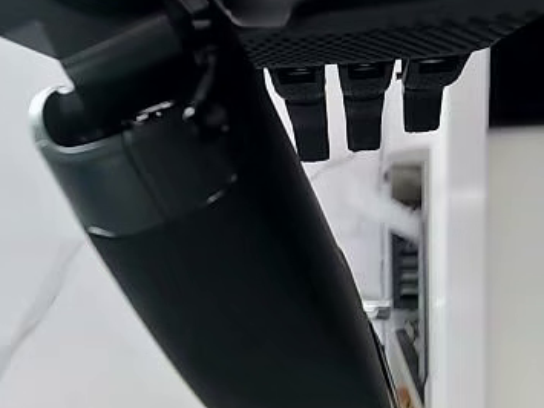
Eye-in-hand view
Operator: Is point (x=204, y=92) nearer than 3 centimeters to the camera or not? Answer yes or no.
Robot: No
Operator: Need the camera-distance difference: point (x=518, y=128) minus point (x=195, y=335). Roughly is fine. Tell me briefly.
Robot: The range offset of point (x=518, y=128) beyond point (x=195, y=335) is 37 centimeters.
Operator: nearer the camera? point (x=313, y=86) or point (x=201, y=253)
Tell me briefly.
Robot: Of point (x=313, y=86) and point (x=201, y=253), the shallower in depth is point (x=201, y=253).
